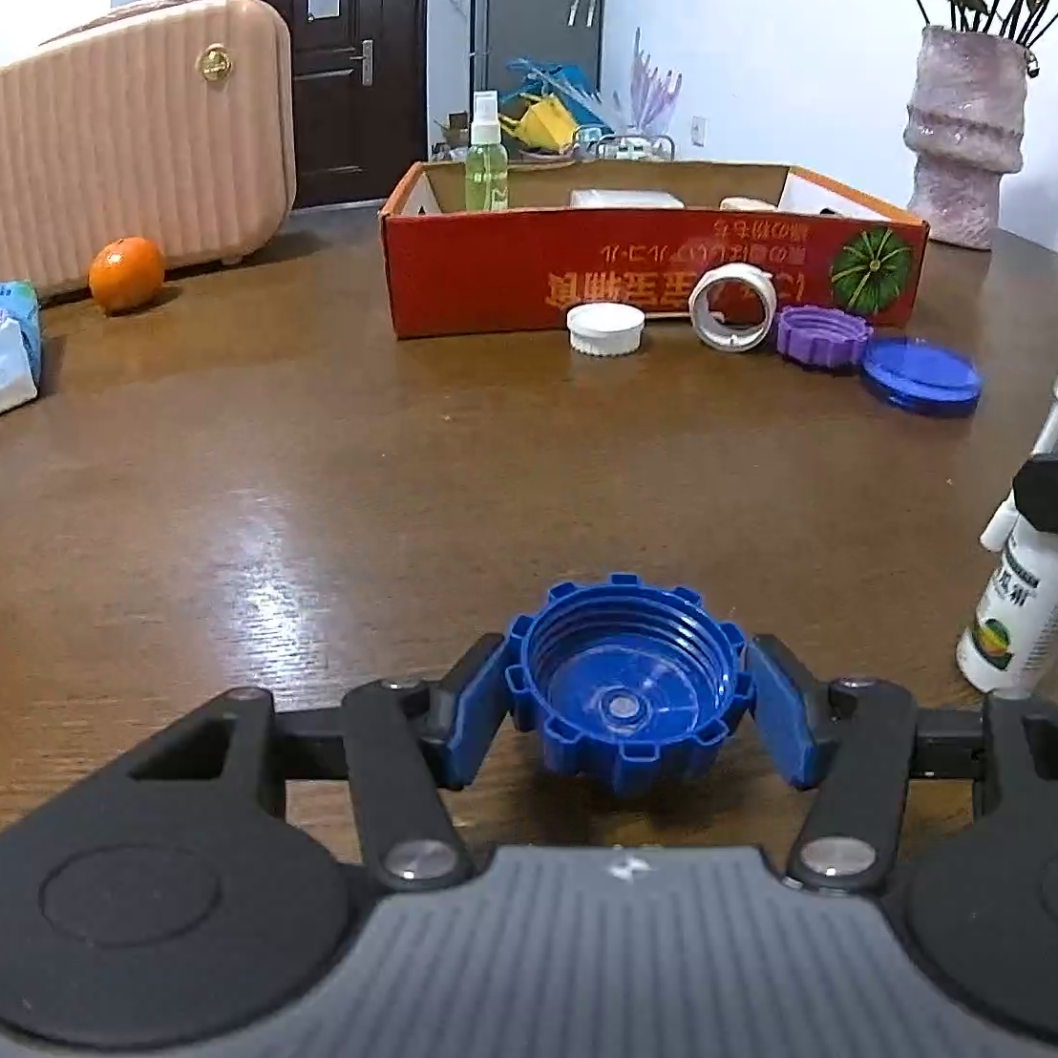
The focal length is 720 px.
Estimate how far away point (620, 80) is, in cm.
245.6
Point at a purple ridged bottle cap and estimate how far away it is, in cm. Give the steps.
Position in the image: (814, 335)
Edges: (776, 331), (866, 344)
Size in the image = sqrt((866 - 776)^2 + (344 - 331)^2) = 91 px
True size ≈ 4.8 cm
Depth = focal length * true size / size in the image = 720 * 4.8 / 91 = 38.0 cm
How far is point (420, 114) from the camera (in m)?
4.060
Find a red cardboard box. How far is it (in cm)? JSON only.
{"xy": [835, 244], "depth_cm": 39.3}
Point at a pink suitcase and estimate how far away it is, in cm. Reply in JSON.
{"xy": [150, 124], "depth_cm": 41.9}
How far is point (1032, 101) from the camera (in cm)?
74.0
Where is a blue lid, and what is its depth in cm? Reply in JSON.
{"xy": [909, 373], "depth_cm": 33.8}
